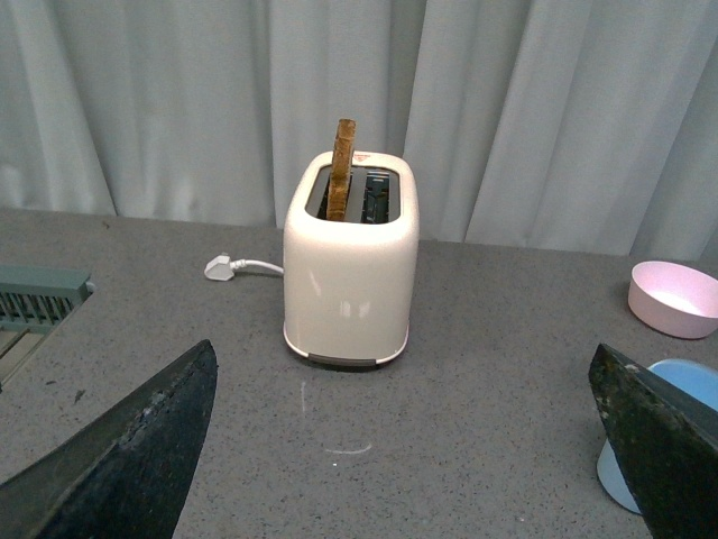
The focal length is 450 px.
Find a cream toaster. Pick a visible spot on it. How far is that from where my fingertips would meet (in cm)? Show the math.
Where the fingertips would meet: at (403, 357), depth ≈ 10.2 cm
Cream toaster: at (347, 271), depth ≈ 40.4 cm
Forward = object depth - fingertip depth = 40.4 - 10.2 = 30.2 cm
Right of the fingertips ≈ -2.0 cm
Down from the fingertips ≈ -2.3 cm
Distance = √(forward² + right² + down²) = √(30.2² + (-2.0)² + (-2.3)²) = 30.4 cm
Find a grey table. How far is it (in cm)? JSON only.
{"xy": [505, 348], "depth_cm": 51.9}
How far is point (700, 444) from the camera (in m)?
0.07
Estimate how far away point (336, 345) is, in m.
0.45
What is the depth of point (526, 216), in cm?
68.4
